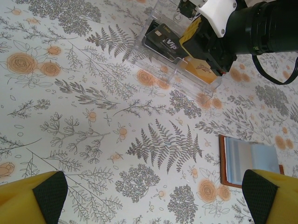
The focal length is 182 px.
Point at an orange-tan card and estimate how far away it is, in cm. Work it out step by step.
Position in the image: (203, 69)
Edge pixels: (184, 58), (216, 78)
Size in the image = √((216 − 184)² + (78 − 58)²) = 38 px
Physical size ≈ 8.4 cm
Depth = focal length × physical size / size in the image = 182 × 8.4 / 38 = 40.2 cm
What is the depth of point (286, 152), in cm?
48.3
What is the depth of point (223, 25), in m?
0.227
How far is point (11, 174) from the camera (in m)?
0.229
